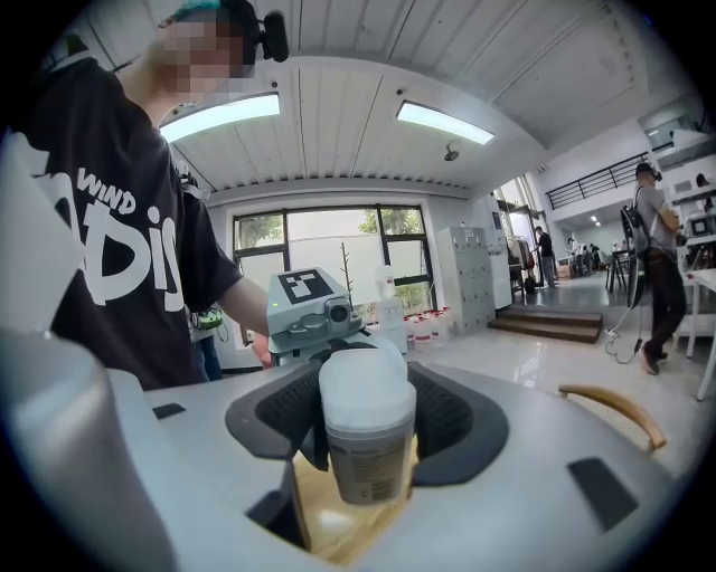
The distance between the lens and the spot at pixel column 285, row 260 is 2664 mm.
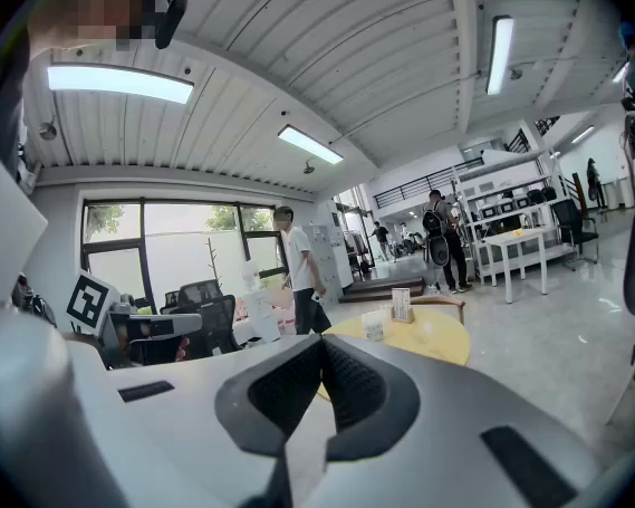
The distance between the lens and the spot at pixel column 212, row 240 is 2733 mm.
